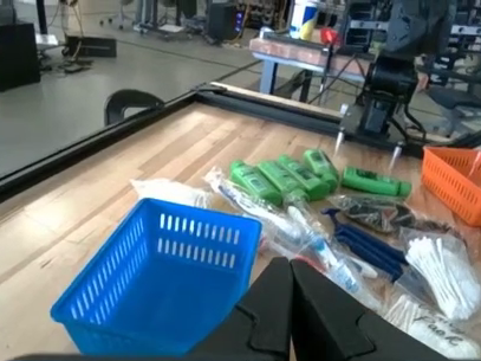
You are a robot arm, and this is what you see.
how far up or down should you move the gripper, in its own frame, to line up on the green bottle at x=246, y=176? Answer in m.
It's 0.064 m down in the gripper's frame.
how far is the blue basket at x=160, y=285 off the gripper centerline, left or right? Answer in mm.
Just about 92 mm to the left.
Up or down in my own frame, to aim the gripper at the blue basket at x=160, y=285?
It's down in the gripper's frame.
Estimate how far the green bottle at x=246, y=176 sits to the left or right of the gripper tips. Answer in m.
0.020 m to the left, more or less.
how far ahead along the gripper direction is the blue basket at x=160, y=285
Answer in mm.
Roughly 197 mm.
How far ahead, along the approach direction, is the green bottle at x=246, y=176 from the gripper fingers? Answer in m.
Something like 0.380 m.
